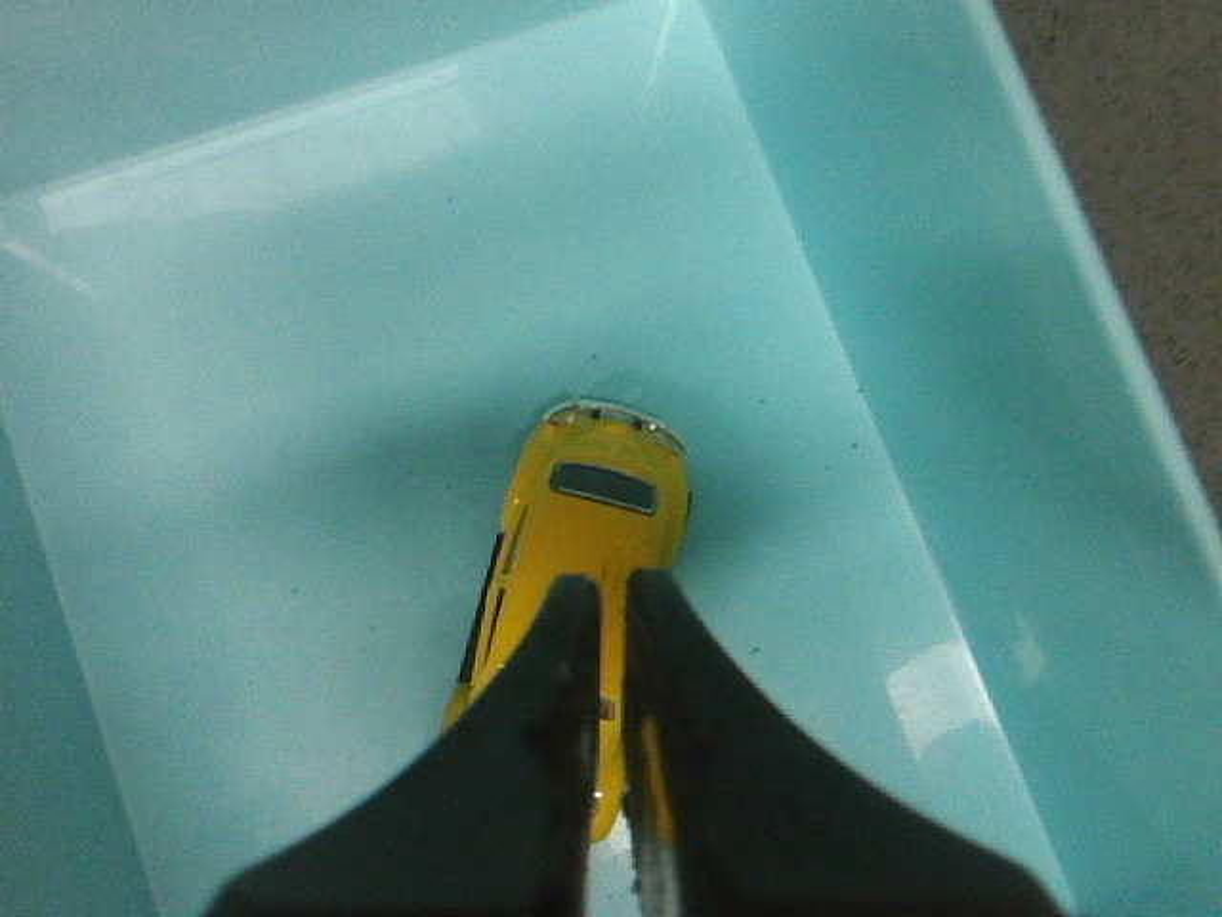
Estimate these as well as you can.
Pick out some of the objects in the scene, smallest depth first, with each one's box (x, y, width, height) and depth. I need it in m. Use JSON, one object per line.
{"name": "yellow toy car", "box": [445, 401, 246, 440], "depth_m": 0.219}
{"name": "light blue plastic bin", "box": [0, 0, 1222, 917], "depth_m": 0.252}

